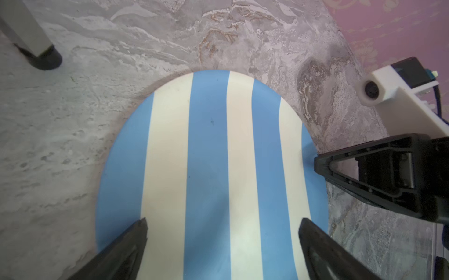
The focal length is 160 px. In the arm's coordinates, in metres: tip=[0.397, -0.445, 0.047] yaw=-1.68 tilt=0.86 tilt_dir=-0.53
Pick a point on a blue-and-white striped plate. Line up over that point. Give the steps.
Blue-and-white striped plate: pixel (209, 165)
Spot straight below the gripper: (205, 220)
Offset right in the image: about 0.002 m
Offset up in the image: about 0.038 m
Image right, in the arm's axes = (cos(yaw), sin(yaw)) = (cos(-1.68), sin(-1.68)) = (-0.109, -0.994)
Image up, in the arm's axes = (-sin(yaw), cos(yaw)) = (0.994, -0.109)
Move = offset right * image right + offset up * image up = 0.002 * (-0.109, -0.994) + 0.038 * (0.994, -0.109) = (0.038, -0.006) m
Target = tip + move = (0.397, -0.445) + (0.038, -0.006) = (0.435, -0.451) m
Distance to move = sqrt(0.038^2 + (-0.006)^2) = 0.038 m
Lined up before the move (within 0.02 m)? 0.038 >= 0.02, so no
